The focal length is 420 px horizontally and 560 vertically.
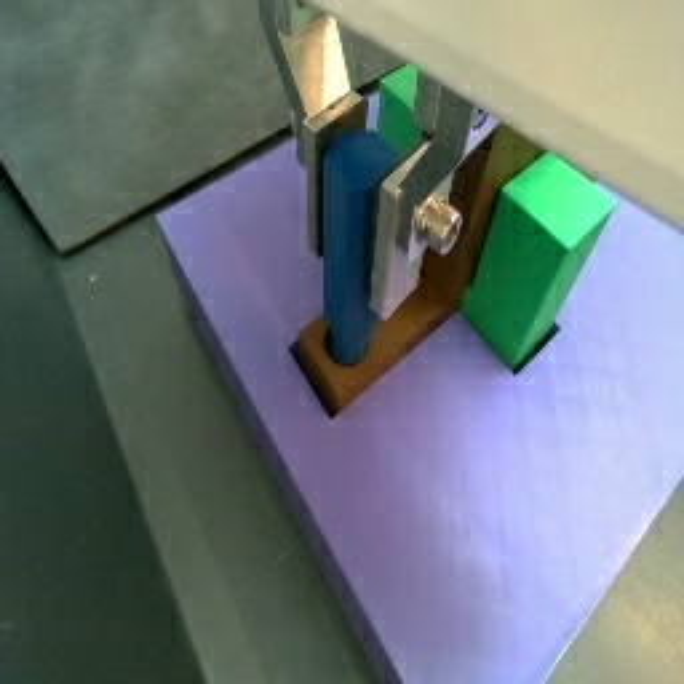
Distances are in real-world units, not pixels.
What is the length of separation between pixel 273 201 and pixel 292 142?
41 millimetres

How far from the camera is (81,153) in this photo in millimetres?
282

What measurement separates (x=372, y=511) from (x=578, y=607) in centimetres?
7.4

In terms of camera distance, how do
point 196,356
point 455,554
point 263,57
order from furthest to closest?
point 263,57, point 196,356, point 455,554

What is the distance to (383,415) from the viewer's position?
175 mm

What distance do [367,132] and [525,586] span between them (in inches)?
5.02

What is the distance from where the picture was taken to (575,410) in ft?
0.574

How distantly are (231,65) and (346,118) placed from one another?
0.231 meters

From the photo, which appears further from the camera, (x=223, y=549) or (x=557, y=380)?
(x=223, y=549)

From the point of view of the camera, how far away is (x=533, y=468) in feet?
0.537

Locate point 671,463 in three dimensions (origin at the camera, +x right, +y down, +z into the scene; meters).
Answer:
(0.135, 0.036, 0.165)

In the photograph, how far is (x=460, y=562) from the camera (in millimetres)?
148

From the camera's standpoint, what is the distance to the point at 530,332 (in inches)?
6.72

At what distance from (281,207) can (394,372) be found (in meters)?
0.099

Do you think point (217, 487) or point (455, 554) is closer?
point (455, 554)

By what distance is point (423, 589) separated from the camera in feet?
0.474

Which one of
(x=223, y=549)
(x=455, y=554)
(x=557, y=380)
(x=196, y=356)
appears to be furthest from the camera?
(x=196, y=356)

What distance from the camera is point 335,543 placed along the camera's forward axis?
15.2cm

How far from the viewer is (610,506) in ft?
0.515

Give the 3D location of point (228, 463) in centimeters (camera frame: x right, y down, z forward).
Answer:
(-5.6, 4.7, 22.1)

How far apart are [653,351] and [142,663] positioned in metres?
0.235

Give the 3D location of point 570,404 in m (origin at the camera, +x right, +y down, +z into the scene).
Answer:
(0.100, 0.019, 0.176)

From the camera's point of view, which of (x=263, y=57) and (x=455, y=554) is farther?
(x=263, y=57)
